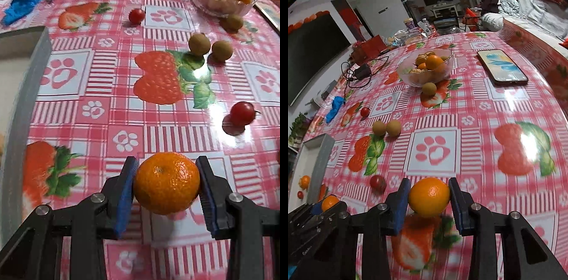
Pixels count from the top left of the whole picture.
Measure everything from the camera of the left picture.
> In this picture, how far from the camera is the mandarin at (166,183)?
9.0 centimeters
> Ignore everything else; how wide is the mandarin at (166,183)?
3.5 centimeters
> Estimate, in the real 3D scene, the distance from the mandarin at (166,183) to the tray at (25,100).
12.8 centimeters
